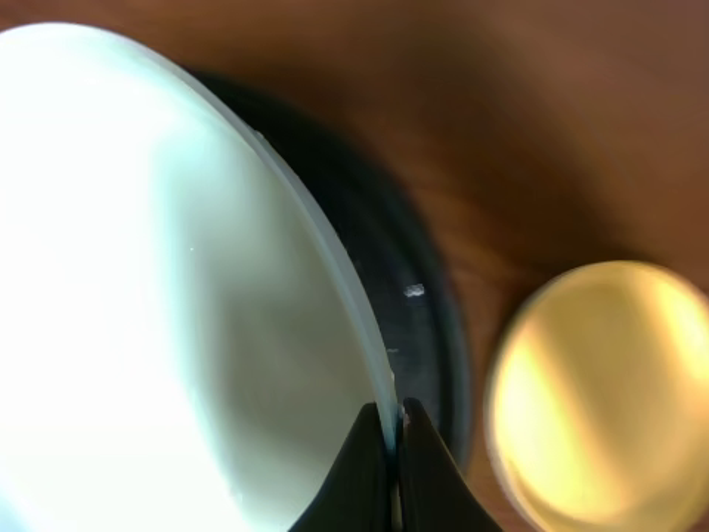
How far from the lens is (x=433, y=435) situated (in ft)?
0.253

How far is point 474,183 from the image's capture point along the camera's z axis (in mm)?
311

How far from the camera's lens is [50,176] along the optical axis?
0.129m

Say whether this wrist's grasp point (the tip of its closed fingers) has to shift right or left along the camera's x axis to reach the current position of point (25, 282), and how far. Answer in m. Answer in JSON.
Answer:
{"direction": "left", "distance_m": 0.098}

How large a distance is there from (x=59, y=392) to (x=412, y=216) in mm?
209

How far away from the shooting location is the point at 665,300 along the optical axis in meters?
0.317

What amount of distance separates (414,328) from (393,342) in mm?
15

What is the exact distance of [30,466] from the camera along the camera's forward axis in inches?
5.75

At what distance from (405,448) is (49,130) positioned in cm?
11.7

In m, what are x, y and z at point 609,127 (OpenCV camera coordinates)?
(0.184, -0.100, 0.334)

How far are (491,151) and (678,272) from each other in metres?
0.169

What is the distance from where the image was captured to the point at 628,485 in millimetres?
312

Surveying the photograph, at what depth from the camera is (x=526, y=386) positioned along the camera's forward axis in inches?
11.75

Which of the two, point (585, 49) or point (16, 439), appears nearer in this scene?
point (16, 439)

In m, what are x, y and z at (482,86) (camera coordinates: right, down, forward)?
(0.086, -0.121, 0.317)

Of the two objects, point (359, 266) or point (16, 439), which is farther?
point (359, 266)

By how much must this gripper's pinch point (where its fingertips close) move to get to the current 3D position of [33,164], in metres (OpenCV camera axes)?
(-0.088, -0.061, 0.033)

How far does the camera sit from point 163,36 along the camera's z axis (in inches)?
11.07

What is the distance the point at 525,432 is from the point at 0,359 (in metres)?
0.272

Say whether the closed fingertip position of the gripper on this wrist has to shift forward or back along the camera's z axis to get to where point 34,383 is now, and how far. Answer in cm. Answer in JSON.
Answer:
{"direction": "forward", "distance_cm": 5.0}

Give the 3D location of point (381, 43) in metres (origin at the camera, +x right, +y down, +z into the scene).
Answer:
(0.018, -0.143, 0.306)

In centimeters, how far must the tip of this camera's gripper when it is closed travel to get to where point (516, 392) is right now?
22.9

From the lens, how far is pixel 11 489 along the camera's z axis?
147mm

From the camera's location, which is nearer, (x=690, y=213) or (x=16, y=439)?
(x=16, y=439)

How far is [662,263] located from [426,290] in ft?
0.604
